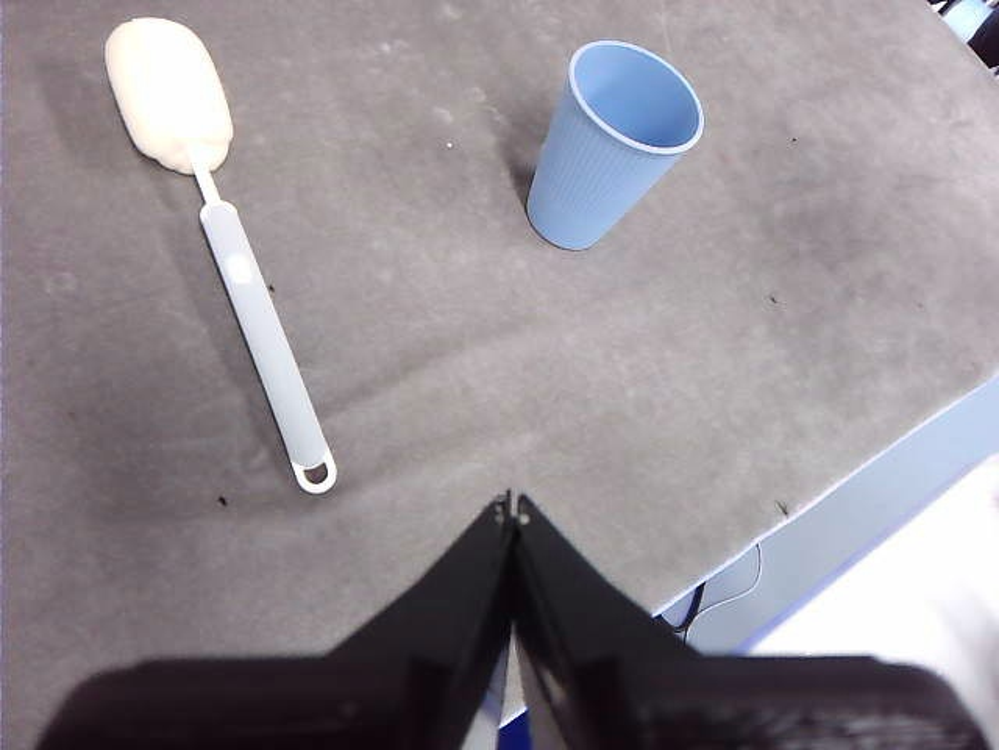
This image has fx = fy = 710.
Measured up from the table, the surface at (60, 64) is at 0.0 cm.
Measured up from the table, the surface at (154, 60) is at 4.8 cm.
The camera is 34.5 cm above the table.
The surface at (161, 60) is 4.9 cm above the table.
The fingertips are 22.2 cm off the table.
